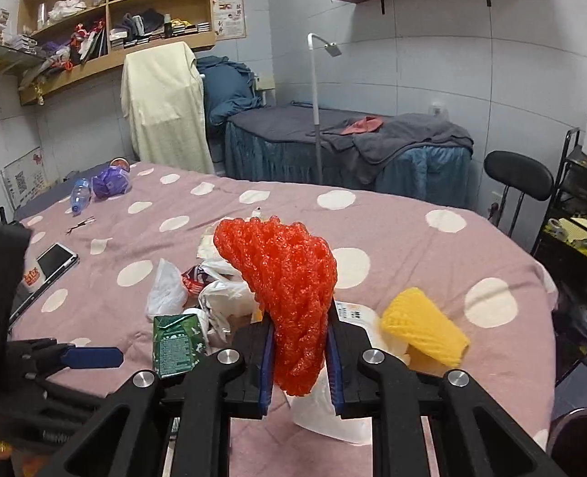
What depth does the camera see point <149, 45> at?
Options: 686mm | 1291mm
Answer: 1291mm
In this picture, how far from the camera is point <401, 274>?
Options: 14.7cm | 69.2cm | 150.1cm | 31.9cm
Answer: 31.9cm
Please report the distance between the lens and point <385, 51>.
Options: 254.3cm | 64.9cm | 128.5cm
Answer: 128.5cm
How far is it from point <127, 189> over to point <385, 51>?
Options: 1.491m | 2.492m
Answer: 1.491m
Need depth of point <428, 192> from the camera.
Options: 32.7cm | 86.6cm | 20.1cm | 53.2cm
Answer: 86.6cm
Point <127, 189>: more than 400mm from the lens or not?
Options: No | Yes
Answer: Yes
